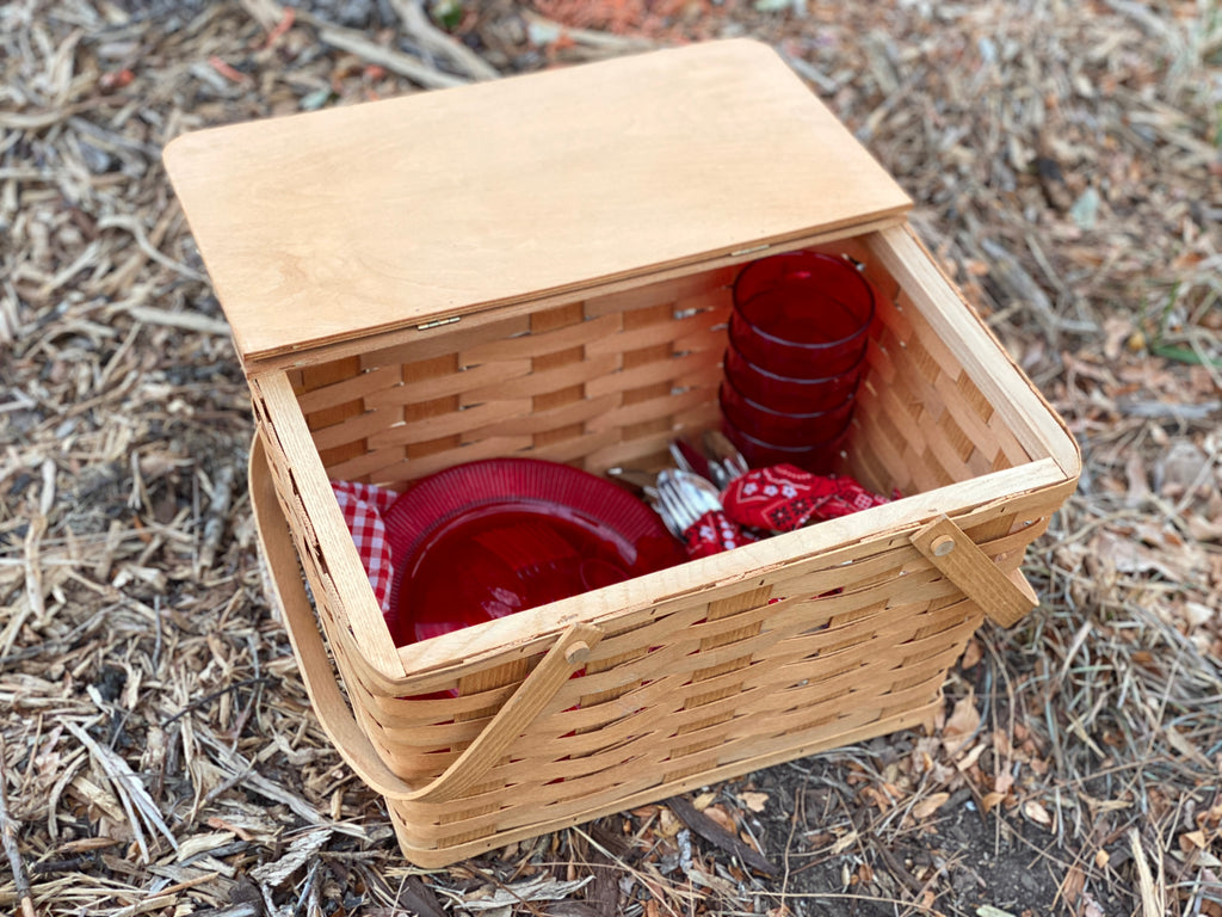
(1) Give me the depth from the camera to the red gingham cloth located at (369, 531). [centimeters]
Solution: Roughly 113.7 centimeters from the viewpoint.
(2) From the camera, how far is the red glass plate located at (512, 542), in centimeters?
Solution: It's about 116.6 centimeters away.
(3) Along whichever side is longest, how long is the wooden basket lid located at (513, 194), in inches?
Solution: Roughly 15.6 inches at its longest.
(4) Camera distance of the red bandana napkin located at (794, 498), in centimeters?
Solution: I'd estimate 115.5 centimeters.
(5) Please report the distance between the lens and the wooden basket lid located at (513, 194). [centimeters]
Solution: 109.2 centimeters or so.
